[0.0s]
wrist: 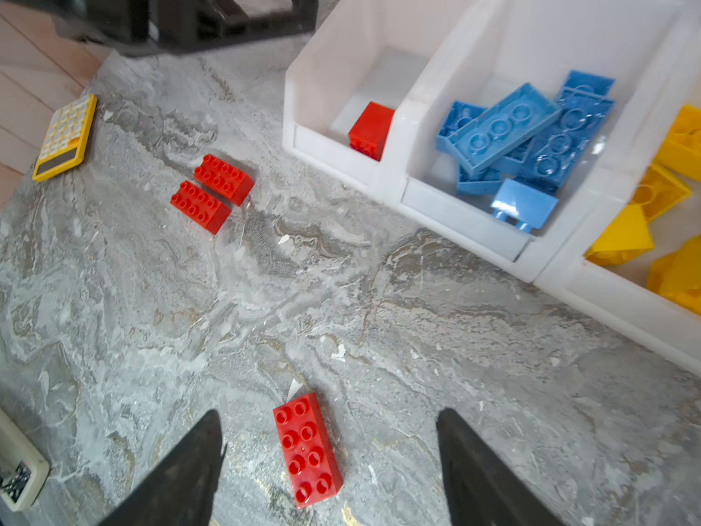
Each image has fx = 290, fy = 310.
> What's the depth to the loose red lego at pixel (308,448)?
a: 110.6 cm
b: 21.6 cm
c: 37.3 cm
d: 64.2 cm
b
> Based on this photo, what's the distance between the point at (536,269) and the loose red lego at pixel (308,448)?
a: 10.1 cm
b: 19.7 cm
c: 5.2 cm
b
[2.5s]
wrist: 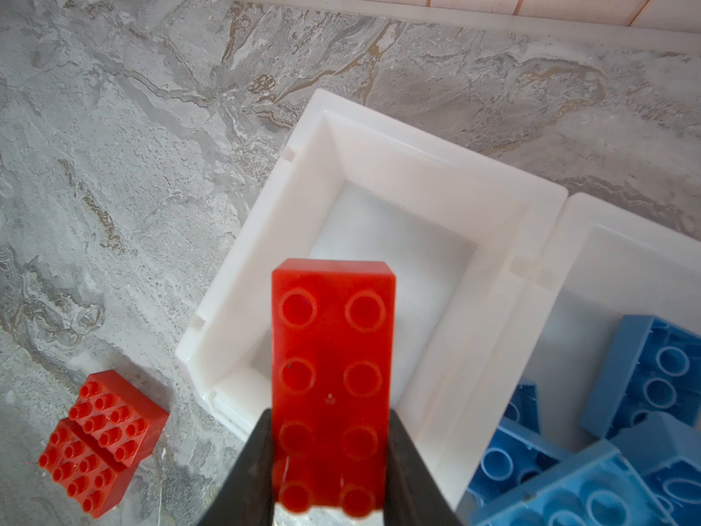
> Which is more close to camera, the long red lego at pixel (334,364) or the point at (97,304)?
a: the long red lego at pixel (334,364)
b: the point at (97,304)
a
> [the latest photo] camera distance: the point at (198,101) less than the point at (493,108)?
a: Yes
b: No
b
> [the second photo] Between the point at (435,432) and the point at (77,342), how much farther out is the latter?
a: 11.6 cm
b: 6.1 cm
a
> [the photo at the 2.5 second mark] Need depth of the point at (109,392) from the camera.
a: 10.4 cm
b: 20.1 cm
b
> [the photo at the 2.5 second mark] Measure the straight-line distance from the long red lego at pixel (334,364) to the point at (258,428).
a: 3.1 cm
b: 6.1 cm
a
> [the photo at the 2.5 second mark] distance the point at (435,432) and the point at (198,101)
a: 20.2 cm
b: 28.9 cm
b
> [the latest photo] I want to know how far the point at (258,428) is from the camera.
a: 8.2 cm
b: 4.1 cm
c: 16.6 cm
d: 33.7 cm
a
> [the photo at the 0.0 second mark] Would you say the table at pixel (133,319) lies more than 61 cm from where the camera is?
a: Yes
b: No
b
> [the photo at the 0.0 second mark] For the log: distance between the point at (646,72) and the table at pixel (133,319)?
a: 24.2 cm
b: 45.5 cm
b
